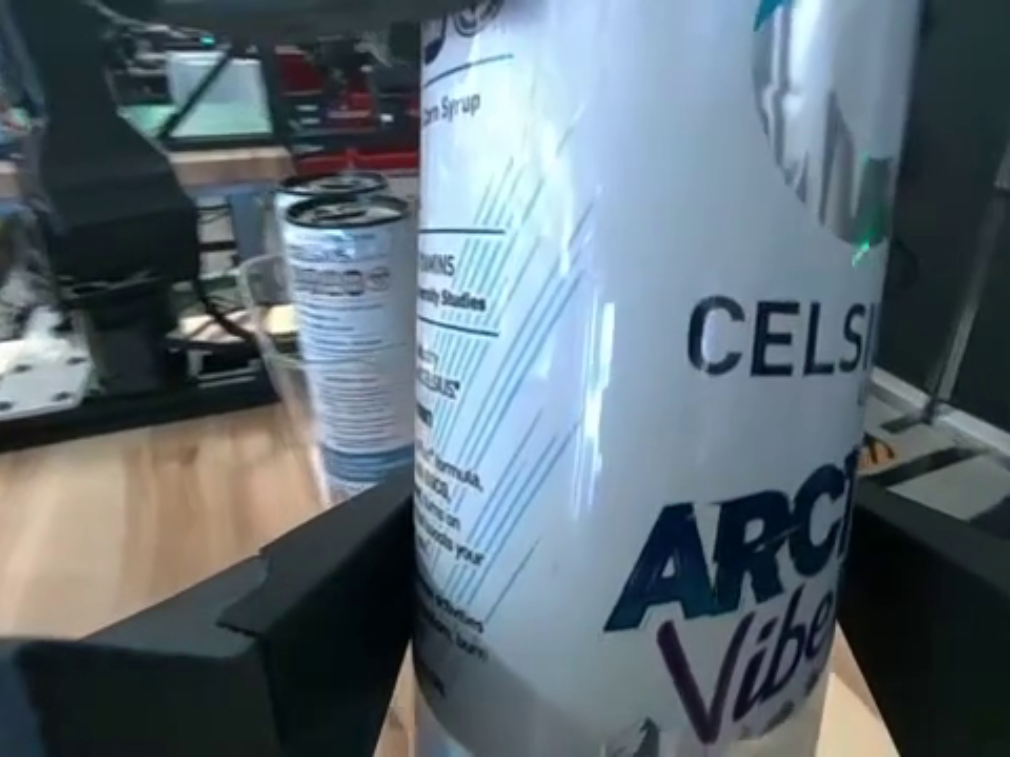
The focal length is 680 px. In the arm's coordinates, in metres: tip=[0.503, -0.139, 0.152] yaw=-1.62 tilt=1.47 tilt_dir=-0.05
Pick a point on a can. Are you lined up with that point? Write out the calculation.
Can: at (661, 146)
Spot straight below the gripper: below the picture
Offset right in the picture ≈ -0.002 m
Offset up in the picture ≈ -0.025 m (measured in the arm's xy plane; from this camera angle, the point appears above the landing spot)
Picture right, in the arm's axes = (cos(yaw), sin(yaw)) = (cos(-1.62), sin(-1.62)) = (-0.049, -0.999)
Picture up, in the arm's axes = (-sin(yaw), cos(yaw)) = (0.999, -0.049)
Move = offset right × picture right + offset up × picture up = -0.002 × (-0.049, -0.999) + (-0.025) × (0.999, -0.049) = (-0.025, 0.003) m
Goal = tip + move = (0.503, -0.139) + (-0.025, 0.003) = (0.478, -0.136) m
Distance to move = √((-0.025)² + 0.003²) = 0.025 m
Lined up (within 0.02 m)? 0.025 ≥ 0.02, so no
